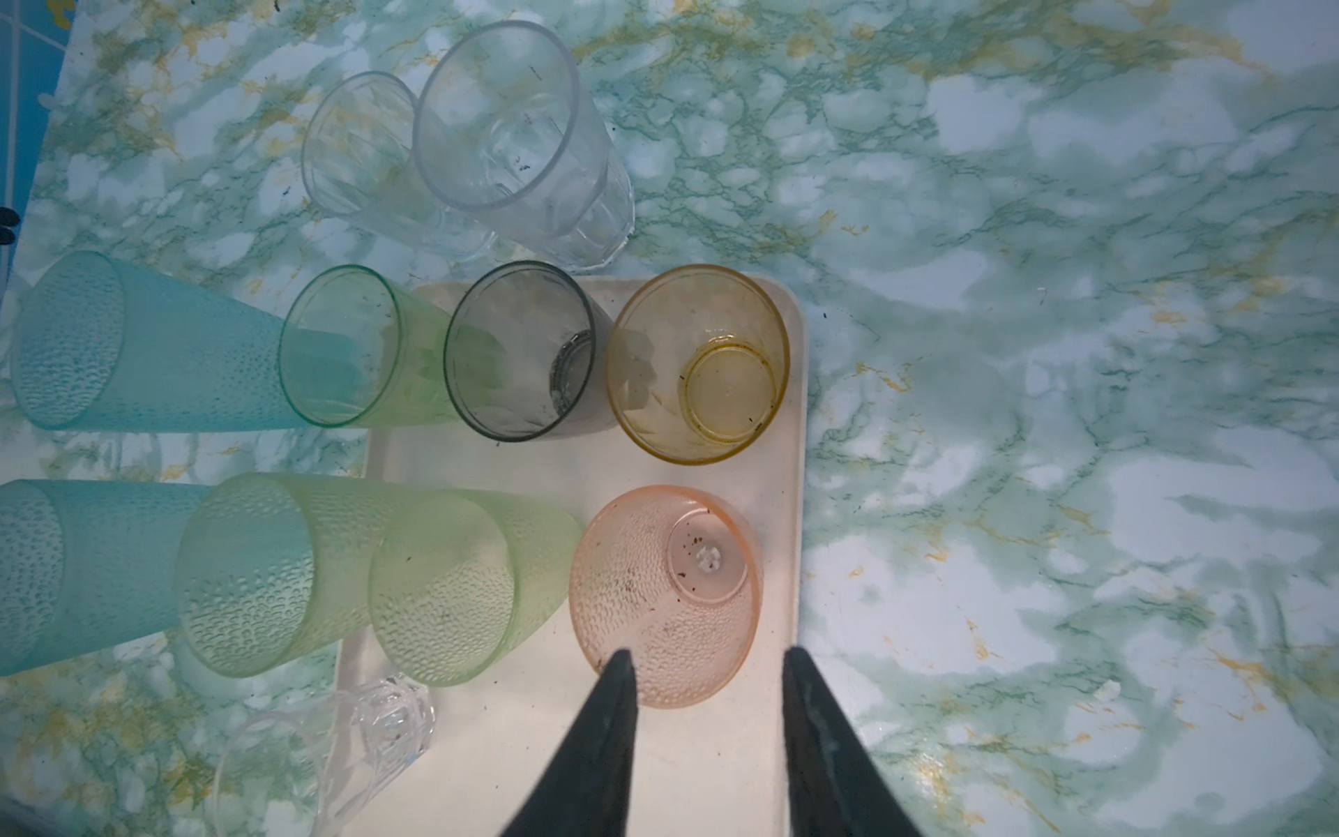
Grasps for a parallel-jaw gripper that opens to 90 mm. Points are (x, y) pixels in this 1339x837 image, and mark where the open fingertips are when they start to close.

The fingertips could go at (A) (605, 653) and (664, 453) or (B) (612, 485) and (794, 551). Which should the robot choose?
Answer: B

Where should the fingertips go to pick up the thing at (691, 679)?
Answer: [[664, 478], [760, 636]]

